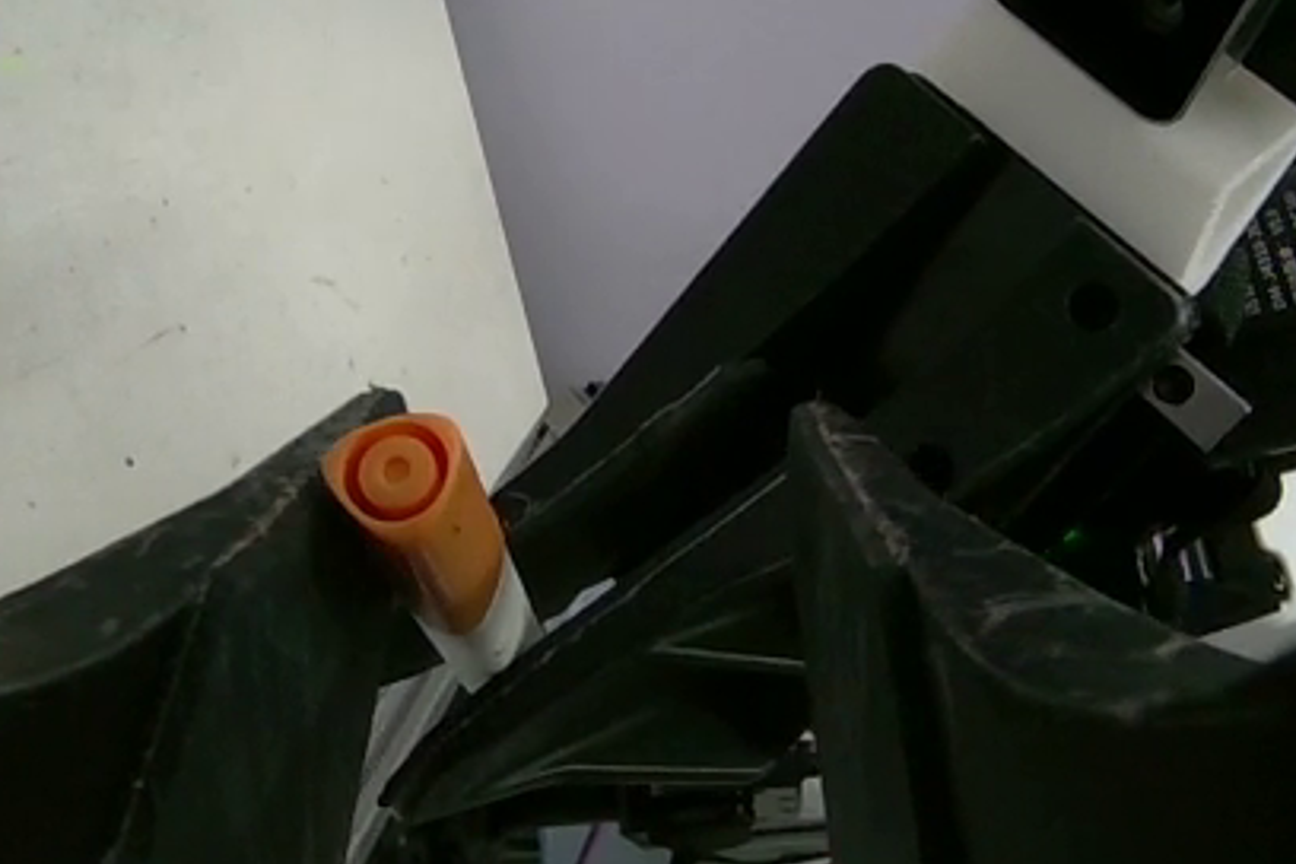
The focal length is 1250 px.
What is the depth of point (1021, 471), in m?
0.173
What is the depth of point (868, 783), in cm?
8.9
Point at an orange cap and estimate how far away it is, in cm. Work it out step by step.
Location: (405, 478)
Endpoints: (385, 551), (478, 480)
Span in the image = sqrt((478 - 385)^2 + (551 - 480)^2) = 117 px
Actual span: about 1.0 cm
Distance from the camera = focal length * actual span / span in the image = 1250 * 1.0 / 117 = 10.7 cm
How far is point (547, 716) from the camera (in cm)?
15.1
